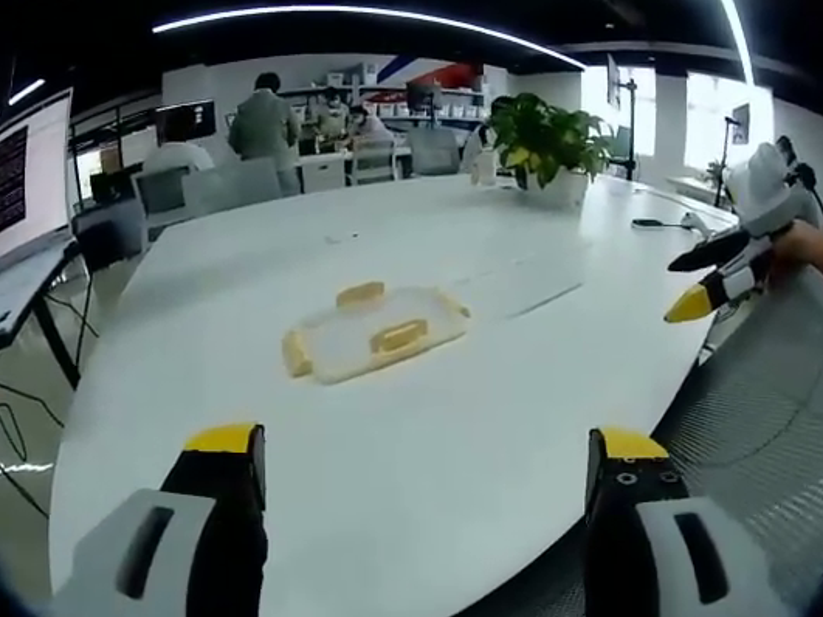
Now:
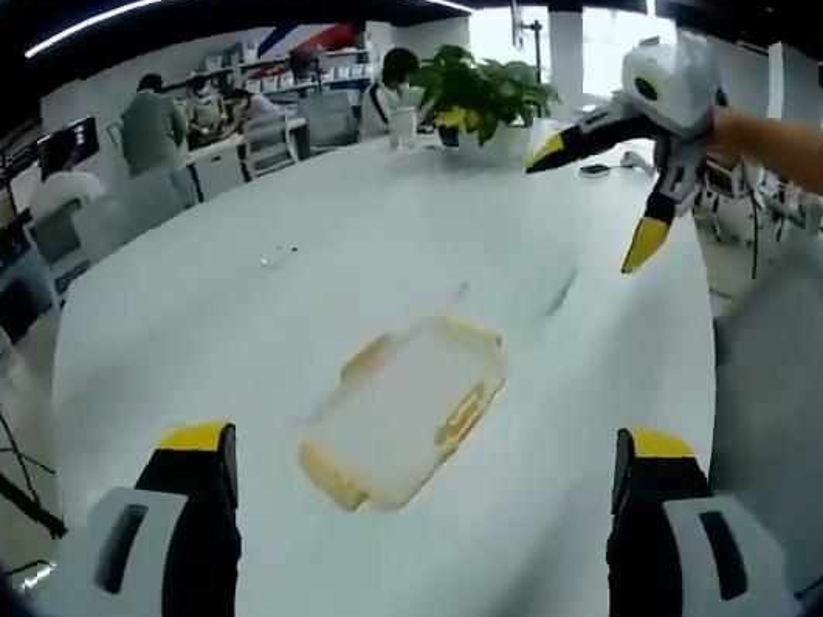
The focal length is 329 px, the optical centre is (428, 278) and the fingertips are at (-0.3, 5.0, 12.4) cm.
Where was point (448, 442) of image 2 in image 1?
[382, 354]
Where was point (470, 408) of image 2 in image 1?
[408, 334]
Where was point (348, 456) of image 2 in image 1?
[315, 346]
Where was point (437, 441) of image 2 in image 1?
[372, 348]
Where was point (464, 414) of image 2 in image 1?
[400, 336]
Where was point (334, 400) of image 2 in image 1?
[327, 317]
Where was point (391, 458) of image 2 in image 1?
[342, 355]
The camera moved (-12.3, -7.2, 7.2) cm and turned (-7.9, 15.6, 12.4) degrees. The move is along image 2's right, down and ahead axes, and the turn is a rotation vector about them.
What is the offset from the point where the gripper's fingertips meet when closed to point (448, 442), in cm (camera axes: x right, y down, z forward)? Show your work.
Same point in image 1: (382, 354)
Lens distortion: small
Corrected for the turn = (382, 354) rotated by (7.9, -15.6, -12.4) degrees = (302, 330)
Shift in x = 302 − 448 = -146 px
Pixels from centre = 302 − 428 = -126 px
Depth = (focal length × move right − pixels from centre × move ahead) / shift = (329 × (-12.3) − (-126) × 7.2) / (-146) = (-4046.7 − (-907.2)) / (-146) = -3139.5 / (-146) = 21.5 cm
Right of the camera ≈ 1.5 cm
Down from the camera ≈ 11.8 cm
Offset = (right, down, depth) − fingertips = (1.5, 11.8, 21.5) − (-0.3, 5.0, 12.4) = (1.8, 6.8, 9.1) cm
Is that point where the fingertips would close? no
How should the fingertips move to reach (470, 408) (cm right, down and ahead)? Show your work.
Same point in image 1: (408, 334)
Lens distortion: small
Corrected for the turn = (408, 334) rotated by (7.9, -15.6, -12.4) degrees = (324, 303)
Shift in x = 324 − 470 = -146 px
Pixels from centre = 324 − 428 = -104 px
Depth = (focal length × move right − pixels from centre × move ahead) / shift = (329 × (-12.3) − (-104) × 7.2) / (-146) = (-4046.7 − (-748.8)) / (-146) = -3297.9 / (-146) = 22.6 cm
Right of the camera ≈ 3.1 cm
Down from the camera ≈ 9.5 cm
Offset = (right, down, depth) − fingertips = (3.1, 9.5, 22.6) − (-0.3, 5.0, 12.4) = (3.4, 4.5, 10.2) cm
Is that point where the fingertips would close? no
